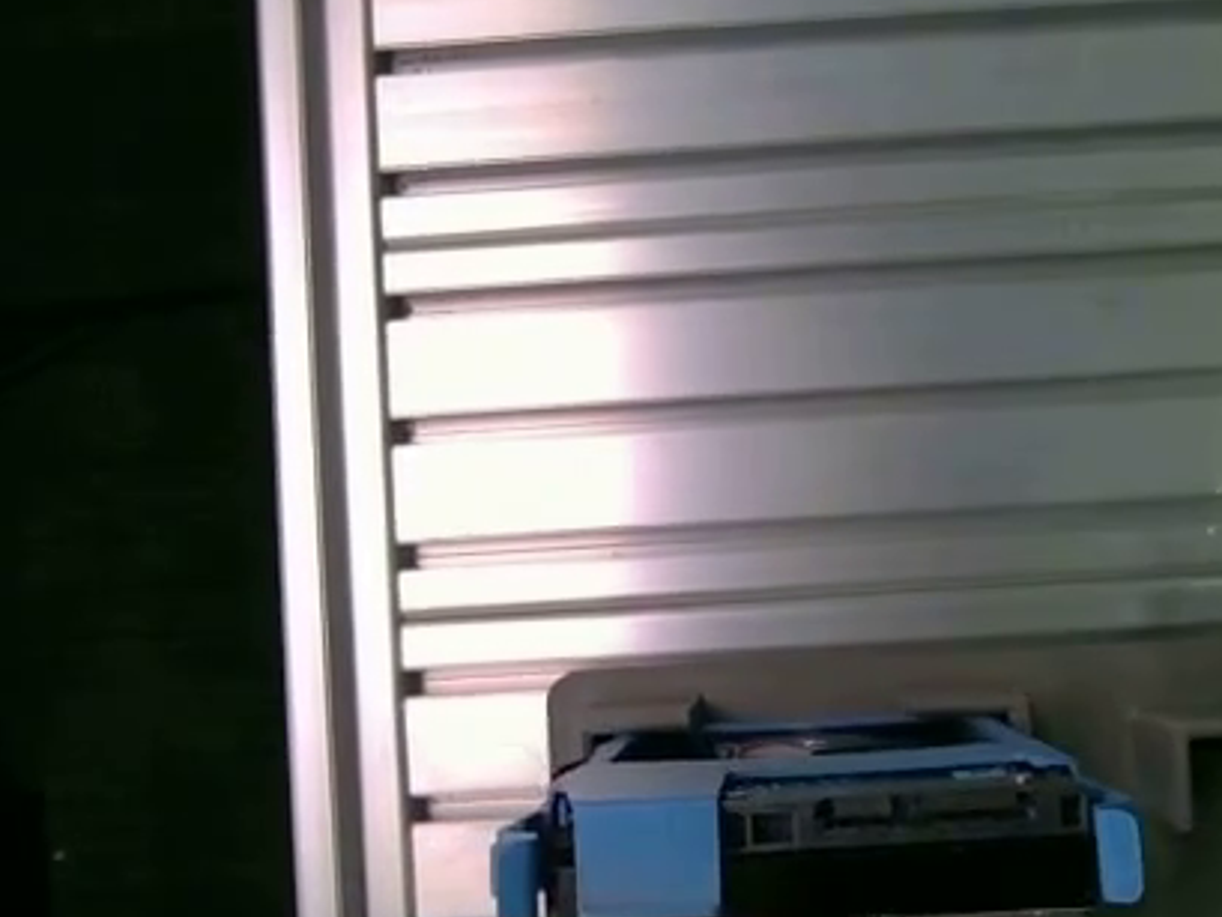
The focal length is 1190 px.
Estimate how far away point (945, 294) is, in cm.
37.2
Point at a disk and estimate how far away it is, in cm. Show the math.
Pixel: (823, 843)
Endpoints: (504, 832), (1130, 806)
Size in the image = √((1130 - 504)² + (832 - 806)²) = 627 px
Actual size ≈ 11.1 cm
Depth = focal length · actual size / size in the image = 1190 · 11.1 / 627 = 21.1 cm
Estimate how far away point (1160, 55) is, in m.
0.372
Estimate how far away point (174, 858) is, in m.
1.184
